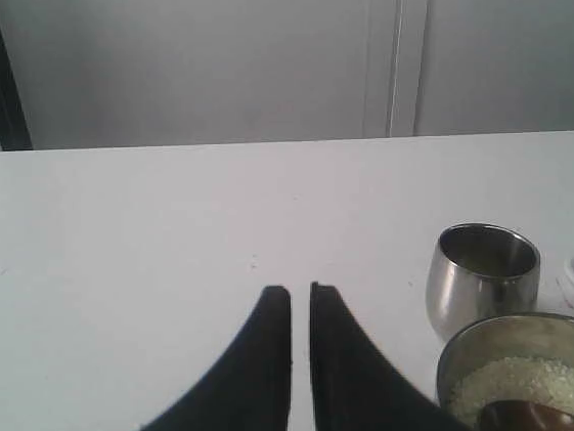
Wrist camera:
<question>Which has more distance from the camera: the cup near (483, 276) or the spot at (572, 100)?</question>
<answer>The spot at (572, 100).</answer>
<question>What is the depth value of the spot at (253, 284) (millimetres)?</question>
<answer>463mm.</answer>
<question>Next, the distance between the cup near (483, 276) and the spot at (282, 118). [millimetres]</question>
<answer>758mm.</answer>
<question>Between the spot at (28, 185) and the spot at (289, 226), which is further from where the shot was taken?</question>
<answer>The spot at (28, 185).</answer>
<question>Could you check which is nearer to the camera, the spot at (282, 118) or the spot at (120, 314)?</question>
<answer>The spot at (120, 314).</answer>
